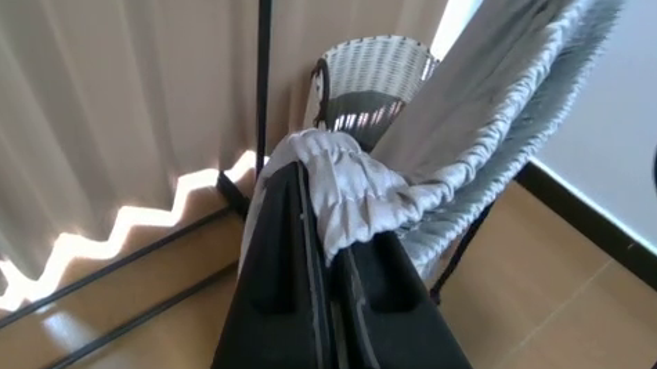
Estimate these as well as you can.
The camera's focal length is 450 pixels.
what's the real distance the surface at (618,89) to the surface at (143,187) 4.0 feet
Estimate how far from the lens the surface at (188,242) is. 3.7 feet
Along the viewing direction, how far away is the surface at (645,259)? 4.2 feet
